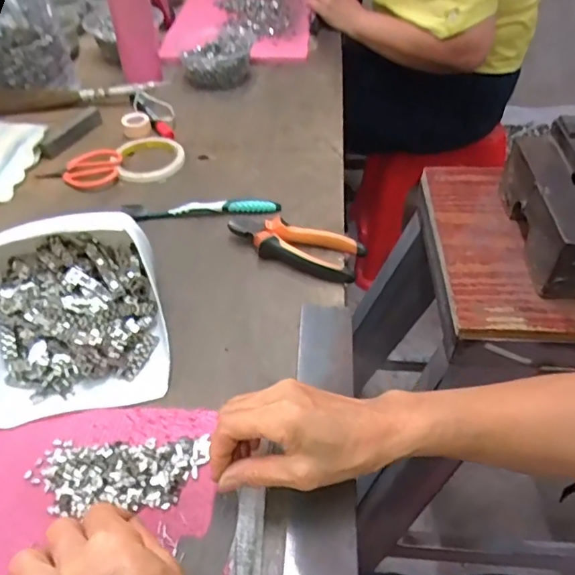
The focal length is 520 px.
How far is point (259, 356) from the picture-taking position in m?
0.480

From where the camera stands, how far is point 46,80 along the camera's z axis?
81.4cm

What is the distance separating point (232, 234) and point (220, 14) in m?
0.689

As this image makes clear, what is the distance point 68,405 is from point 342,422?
240 millimetres

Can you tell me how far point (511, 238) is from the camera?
2.079 ft

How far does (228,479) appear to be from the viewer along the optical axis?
1.133 feet

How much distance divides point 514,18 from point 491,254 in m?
0.665

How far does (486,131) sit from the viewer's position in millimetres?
1194

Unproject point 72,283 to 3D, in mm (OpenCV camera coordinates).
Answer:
(-199, -4, 480)

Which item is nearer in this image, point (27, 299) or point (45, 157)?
point (27, 299)

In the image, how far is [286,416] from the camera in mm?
326

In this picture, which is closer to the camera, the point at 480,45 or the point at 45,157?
the point at 45,157

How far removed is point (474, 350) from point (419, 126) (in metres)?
0.741

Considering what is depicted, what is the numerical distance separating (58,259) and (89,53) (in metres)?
0.639

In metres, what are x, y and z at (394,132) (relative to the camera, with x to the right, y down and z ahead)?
(0.248, -0.361, 1.203)

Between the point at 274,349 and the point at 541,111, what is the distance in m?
2.002

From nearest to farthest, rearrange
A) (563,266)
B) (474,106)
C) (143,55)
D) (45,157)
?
(563,266) → (45,157) → (143,55) → (474,106)

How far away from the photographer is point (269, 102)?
84.0cm

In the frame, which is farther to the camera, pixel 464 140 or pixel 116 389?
pixel 464 140

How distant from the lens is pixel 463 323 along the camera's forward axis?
54.2 cm

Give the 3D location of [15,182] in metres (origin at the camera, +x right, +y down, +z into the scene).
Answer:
(-0.351, -0.135, 0.667)

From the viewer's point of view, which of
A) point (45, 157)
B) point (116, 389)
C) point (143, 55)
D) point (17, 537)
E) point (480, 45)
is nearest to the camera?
point (17, 537)

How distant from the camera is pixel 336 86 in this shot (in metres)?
0.846
